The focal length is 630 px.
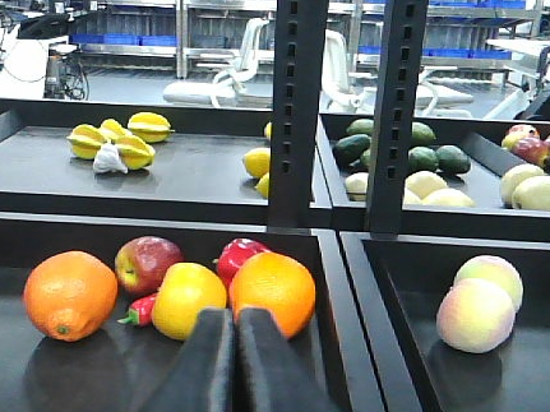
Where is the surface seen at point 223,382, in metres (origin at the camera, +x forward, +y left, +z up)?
(0.090, 0.007, -0.025)

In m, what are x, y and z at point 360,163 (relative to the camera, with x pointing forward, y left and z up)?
(1.272, -0.170, 0.084)

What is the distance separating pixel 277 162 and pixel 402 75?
7.25 inches

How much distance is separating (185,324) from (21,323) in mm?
200

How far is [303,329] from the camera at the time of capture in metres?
0.702

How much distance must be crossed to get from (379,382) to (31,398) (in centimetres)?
30.9

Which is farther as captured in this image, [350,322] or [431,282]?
[431,282]

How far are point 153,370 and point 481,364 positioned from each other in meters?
0.332

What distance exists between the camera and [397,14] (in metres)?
0.745

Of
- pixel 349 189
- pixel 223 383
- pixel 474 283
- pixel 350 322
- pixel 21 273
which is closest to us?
pixel 223 383

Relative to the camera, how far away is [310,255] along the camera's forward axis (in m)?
0.800

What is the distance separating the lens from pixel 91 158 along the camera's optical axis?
4.281 feet

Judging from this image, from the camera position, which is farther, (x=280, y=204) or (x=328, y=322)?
(x=280, y=204)

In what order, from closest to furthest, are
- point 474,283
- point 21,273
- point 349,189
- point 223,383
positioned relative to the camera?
point 223,383, point 474,283, point 21,273, point 349,189

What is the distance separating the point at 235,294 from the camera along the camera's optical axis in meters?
0.669

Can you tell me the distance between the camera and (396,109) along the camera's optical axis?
0.779m

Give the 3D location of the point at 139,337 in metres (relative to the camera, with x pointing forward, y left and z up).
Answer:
(0.676, 0.145, -0.142)

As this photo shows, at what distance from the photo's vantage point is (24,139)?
144.2 centimetres

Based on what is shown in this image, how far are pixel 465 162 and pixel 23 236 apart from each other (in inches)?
33.55

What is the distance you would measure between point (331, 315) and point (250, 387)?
54.4 cm

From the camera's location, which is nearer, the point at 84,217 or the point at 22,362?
the point at 22,362

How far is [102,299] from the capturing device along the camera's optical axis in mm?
646

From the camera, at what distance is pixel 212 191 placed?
45.09 inches
